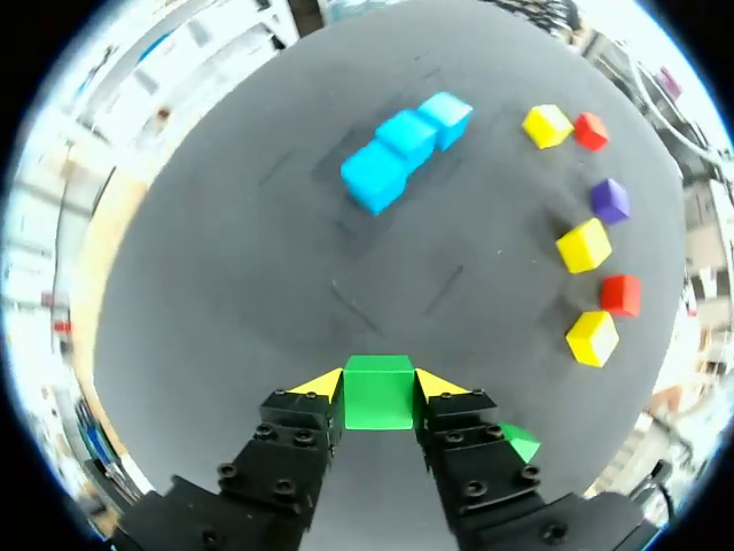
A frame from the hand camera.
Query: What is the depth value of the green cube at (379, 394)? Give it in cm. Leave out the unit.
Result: 9.6
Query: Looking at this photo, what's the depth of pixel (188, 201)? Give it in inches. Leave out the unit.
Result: 7.0
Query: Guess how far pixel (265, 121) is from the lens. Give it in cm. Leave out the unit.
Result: 18.1
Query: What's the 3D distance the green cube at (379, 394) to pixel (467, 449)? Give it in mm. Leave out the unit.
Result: 49
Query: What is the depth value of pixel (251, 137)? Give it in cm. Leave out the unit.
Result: 18.0
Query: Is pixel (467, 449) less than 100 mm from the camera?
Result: yes
